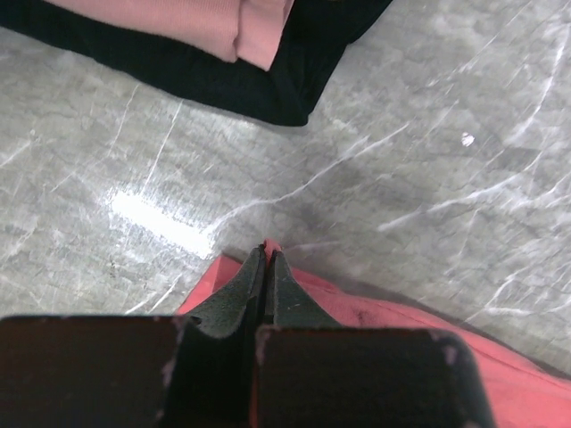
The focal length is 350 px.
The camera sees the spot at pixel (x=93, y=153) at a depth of 0.175 m.
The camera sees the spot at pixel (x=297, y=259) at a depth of 0.192 m.
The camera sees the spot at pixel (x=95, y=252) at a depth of 0.185 m.
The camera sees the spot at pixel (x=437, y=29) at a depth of 0.172 m.
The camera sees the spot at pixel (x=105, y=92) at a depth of 0.170 m.
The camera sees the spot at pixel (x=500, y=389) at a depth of 0.218 m.
